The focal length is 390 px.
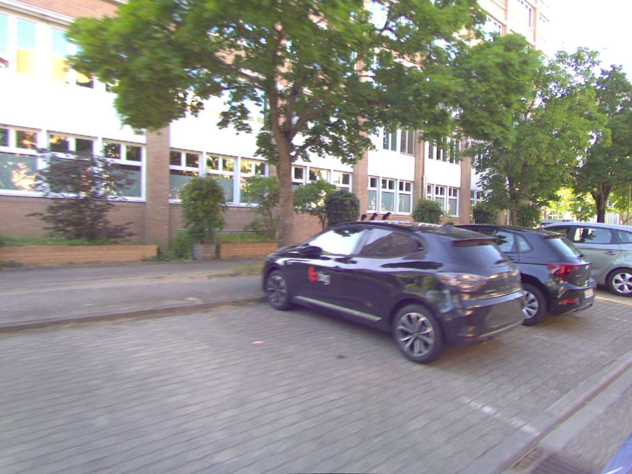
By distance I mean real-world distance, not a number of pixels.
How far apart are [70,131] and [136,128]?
8455 millimetres

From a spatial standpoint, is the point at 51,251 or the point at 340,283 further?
the point at 51,251

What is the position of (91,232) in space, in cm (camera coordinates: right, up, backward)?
(-649, 12, -1171)

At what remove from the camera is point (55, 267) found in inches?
368

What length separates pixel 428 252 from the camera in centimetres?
422

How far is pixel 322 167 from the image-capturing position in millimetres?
20837

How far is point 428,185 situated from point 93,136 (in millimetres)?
18682

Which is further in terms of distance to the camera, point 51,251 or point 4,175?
point 4,175

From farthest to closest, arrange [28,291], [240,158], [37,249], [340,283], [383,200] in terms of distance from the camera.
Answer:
[383,200]
[240,158]
[37,249]
[28,291]
[340,283]

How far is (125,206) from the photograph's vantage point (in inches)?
597

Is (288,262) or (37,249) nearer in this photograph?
(288,262)

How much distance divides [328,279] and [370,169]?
18.5 metres

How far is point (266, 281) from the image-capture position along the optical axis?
6.37m

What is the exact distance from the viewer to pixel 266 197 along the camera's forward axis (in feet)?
46.4

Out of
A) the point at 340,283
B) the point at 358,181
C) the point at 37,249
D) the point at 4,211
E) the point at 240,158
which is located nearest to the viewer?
the point at 340,283

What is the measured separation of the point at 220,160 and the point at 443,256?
592 inches

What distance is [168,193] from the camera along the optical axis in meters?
15.8

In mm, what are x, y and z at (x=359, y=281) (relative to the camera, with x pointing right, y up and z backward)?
(537, -520, -4738)

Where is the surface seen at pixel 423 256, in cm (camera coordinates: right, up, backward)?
(120, -20, -431)

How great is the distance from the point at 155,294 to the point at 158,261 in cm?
503

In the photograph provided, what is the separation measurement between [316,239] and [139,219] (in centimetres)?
1198

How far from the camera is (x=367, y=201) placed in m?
22.3

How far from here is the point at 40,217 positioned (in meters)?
13.6
